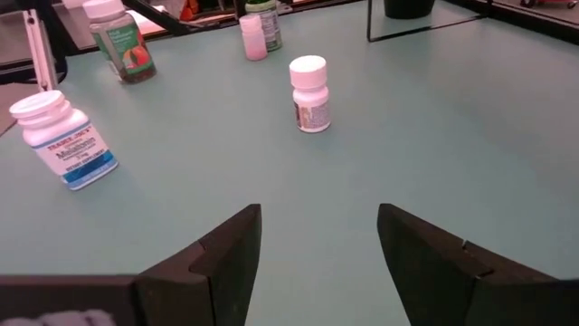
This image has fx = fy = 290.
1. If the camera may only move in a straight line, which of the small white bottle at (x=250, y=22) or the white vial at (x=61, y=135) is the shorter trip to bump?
The white vial.
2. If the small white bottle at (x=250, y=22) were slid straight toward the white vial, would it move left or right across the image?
Left.
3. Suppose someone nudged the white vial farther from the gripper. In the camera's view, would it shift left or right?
Left.
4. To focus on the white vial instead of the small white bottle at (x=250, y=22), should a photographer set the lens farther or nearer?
Nearer.
